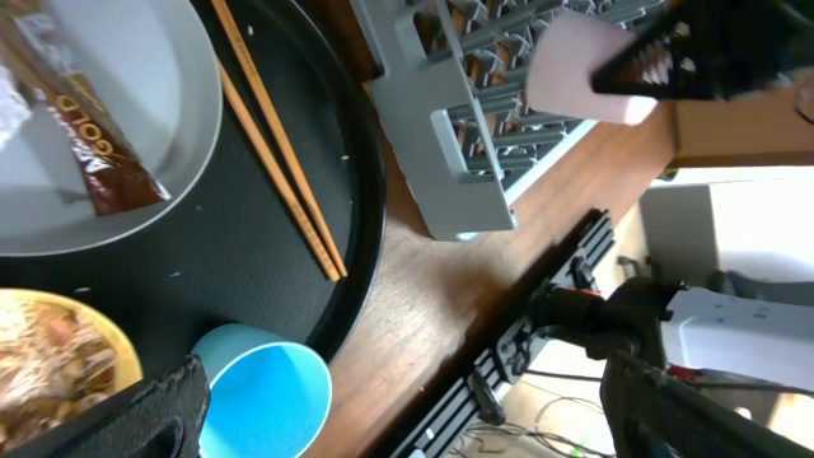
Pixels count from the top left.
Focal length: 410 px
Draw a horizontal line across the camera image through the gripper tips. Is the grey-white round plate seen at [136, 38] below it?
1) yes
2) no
2
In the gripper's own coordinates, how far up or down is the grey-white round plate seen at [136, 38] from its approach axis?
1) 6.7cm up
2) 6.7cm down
1
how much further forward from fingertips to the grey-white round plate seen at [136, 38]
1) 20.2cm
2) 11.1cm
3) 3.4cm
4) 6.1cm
1
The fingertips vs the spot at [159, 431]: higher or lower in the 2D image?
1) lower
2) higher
2
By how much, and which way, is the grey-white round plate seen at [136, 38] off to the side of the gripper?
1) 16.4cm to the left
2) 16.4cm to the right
1
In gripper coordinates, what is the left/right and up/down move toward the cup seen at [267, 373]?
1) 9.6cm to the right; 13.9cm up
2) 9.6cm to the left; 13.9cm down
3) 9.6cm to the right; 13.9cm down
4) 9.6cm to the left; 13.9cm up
2
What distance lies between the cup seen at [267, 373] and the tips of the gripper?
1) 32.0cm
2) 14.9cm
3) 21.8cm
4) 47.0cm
3
